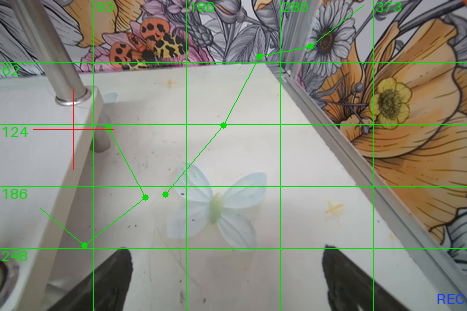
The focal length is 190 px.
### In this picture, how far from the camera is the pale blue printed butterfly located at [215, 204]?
8.0 in

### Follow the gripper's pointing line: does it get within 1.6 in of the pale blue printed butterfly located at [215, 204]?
No

